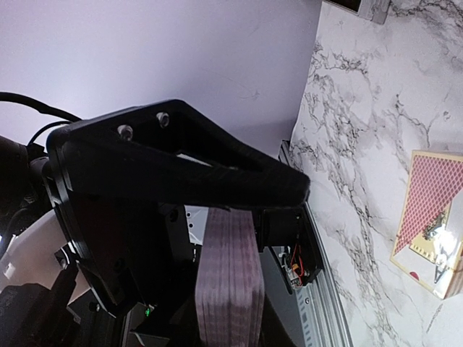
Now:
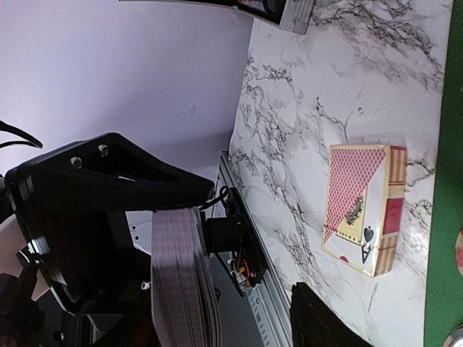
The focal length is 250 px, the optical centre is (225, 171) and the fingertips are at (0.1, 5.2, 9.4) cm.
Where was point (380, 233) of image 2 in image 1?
[459, 253]
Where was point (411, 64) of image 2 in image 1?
out of view
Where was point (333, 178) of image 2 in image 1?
[413, 186]
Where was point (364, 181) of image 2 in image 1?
[449, 195]
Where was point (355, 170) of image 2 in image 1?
[440, 182]
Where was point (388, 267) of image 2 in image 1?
[458, 290]
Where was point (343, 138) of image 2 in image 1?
[425, 143]
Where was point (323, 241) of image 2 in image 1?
[393, 253]
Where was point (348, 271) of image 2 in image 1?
[413, 286]
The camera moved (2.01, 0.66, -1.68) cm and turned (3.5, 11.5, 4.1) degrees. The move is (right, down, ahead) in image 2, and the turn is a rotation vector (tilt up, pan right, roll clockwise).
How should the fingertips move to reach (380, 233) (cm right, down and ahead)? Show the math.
In image 1: (459, 253)
Lens distortion: too large to triangulate
Depth by eye ≈ 13.7 cm
Right of the camera ≈ 10.0 cm
Down from the camera ≈ 4.0 cm
From the fingertips = (right, down, depth) - fingertips = (10.0, 4.0, 13.7) - (0.1, 5.2, 9.4) = (9.9, -1.2, 4.3) cm
Is that point where the fingertips would close? no
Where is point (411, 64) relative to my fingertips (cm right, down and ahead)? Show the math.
In image 1: out of view, so can't triangulate
Depth by eye ≈ 12.6 cm
Right of the camera ≈ 12.6 cm
Down from the camera ≈ -7.3 cm
From the fingertips = (right, down, depth) - fingertips = (12.6, -7.3, 12.6) - (0.1, 5.2, 9.4) = (12.5, -12.5, 3.2) cm
Is that point where the fingertips would close? no
